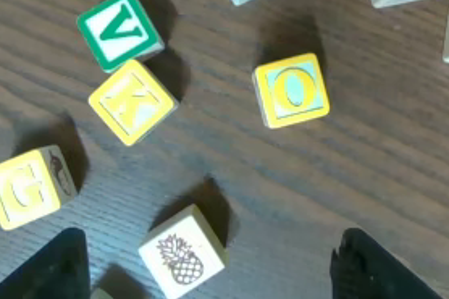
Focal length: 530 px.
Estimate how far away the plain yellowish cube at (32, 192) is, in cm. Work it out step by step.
True size ≈ 3.0 cm
Opposite edges: (18, 156), (42, 216)
Size in the image = sqrt((42 - 18)^2 + (216 - 156)^2) = 65 px
Distance from the camera = focal length * true size / size in the image = 530 * 3.0 / 65 = 24.5 cm
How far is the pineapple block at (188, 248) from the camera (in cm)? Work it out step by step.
True size ≈ 3.3 cm
Opposite edges: (152, 272), (213, 233)
Size in the image = sqrt((213 - 152)^2 + (272 - 233)^2) = 72 px
Distance from the camera = focal length * true size / size in the image = 530 * 3.3 / 72 = 24.3 cm
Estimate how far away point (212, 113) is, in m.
0.28
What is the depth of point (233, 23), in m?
0.28
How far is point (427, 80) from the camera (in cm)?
27.3
